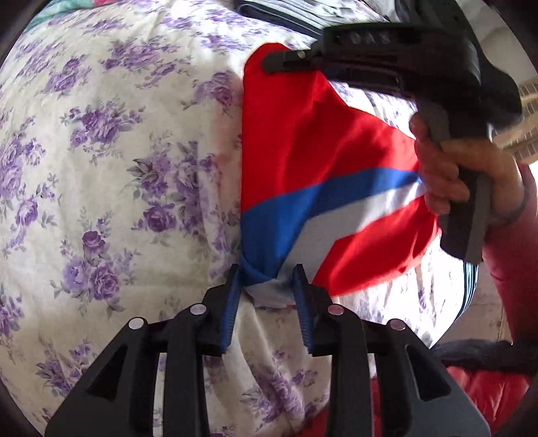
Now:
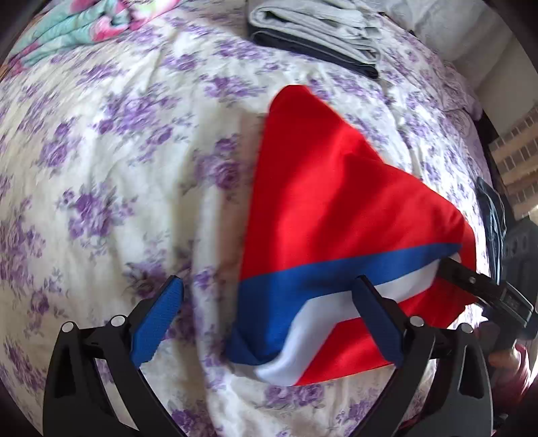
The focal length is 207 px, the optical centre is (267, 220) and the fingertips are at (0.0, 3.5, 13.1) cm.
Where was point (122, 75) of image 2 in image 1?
[126, 28]
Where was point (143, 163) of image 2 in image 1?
[149, 87]
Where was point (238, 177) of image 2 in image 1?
[231, 99]
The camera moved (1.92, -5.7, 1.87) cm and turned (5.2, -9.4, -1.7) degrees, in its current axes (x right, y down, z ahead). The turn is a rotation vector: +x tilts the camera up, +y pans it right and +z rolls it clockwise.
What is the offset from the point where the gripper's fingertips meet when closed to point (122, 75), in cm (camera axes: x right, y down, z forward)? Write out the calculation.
Match in image 1: (126, 28)
Lens distortion: too large to triangulate
Estimated depth ≈ 13.4 cm
Right of the camera ≈ -15.0 cm
Down from the camera ≈ -15.1 cm
From the fingertips = (right, down, depth) − fingertips = (-15.0, -15.1, 13.4) − (0.0, 3.5, 13.1) = (-15.0, -18.6, 0.3) cm
If I closed now, would that point be between the fingertips? no
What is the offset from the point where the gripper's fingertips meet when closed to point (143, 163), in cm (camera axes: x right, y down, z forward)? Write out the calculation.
Match in image 1: (149, 87)
Lens distortion: too large to triangulate
Estimated depth ≈ 12.6 cm
Right of the camera ≈ -8.9 cm
Down from the camera ≈ -4.2 cm
From the fingertips = (right, down, depth) − fingertips = (-8.9, -4.2, 12.6) − (0.0, 3.5, 13.1) = (-8.9, -7.7, -0.5) cm
If I closed now, would that point be between the fingertips? no
